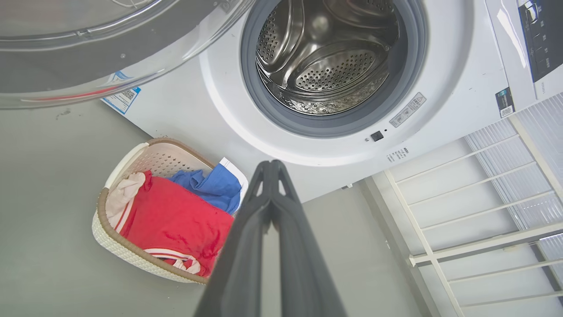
I'd like the distance from the camera to the spot at (345, 209). (in metres)
1.35 m

Is the spot at (88, 285) at less than 0.2 m from the camera? Answer yes or no.
no

How much more distant from the viewpoint is the spot at (495, 307) than the spot at (120, 180), in metres?
0.99 m

For this image, is the camera closer to the spot at (108, 103) or not, when compared with the spot at (467, 305)? Answer yes or no.
yes

